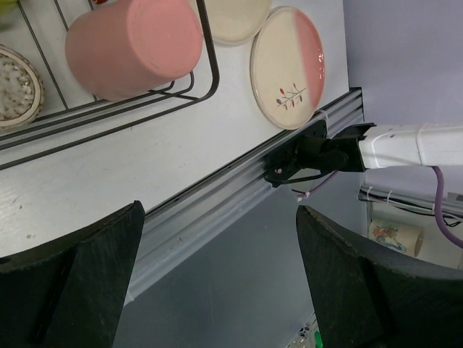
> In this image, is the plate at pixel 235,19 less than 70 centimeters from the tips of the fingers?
yes
